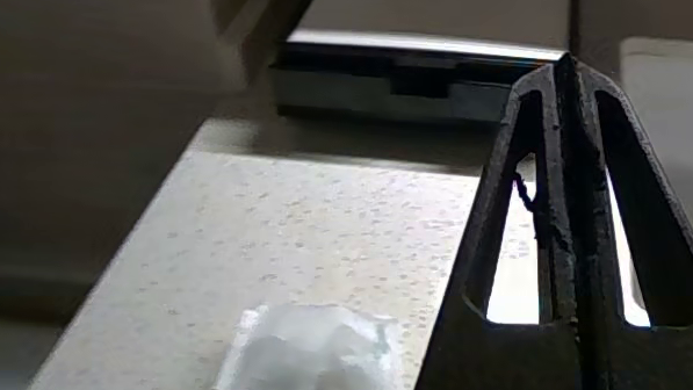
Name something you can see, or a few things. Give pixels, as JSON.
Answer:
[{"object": "clear sachet", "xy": [309, 354]}]

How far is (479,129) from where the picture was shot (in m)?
0.557

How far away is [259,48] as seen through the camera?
638 mm

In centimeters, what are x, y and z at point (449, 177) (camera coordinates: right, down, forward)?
(7.3, -1.3, 53.4)

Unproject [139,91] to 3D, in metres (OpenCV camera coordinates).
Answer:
(-0.165, -0.088, 0.662)

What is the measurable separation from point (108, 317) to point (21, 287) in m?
0.426

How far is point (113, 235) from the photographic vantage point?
824 millimetres

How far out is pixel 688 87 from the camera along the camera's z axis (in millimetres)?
638

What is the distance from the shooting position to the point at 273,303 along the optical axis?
461 mm

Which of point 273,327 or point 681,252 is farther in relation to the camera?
point 273,327

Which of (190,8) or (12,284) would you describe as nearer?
(190,8)

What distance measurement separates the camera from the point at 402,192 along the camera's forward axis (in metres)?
0.531

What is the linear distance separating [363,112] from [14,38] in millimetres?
292

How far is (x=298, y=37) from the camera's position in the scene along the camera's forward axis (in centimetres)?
55.6

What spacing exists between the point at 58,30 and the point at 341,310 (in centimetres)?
35.2

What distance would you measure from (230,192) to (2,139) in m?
0.305

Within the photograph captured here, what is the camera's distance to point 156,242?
1.752 ft

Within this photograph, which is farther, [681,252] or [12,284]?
[12,284]
